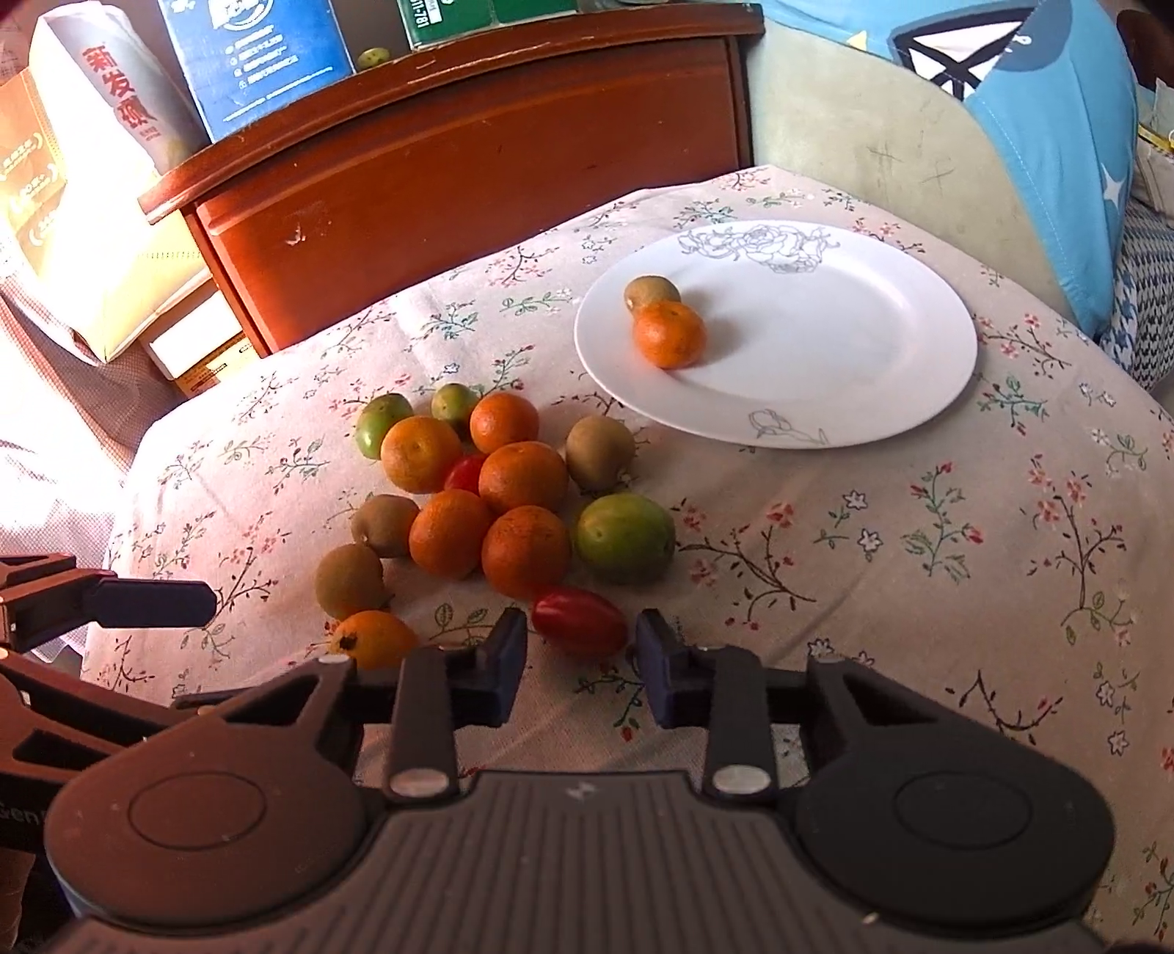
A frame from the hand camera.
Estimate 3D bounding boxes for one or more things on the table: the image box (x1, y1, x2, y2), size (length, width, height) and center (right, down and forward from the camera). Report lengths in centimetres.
1. red tomato: [531, 586, 628, 660], [2.7, 1.9, 1.6], [-0.1, 4.7, 16.4] cm

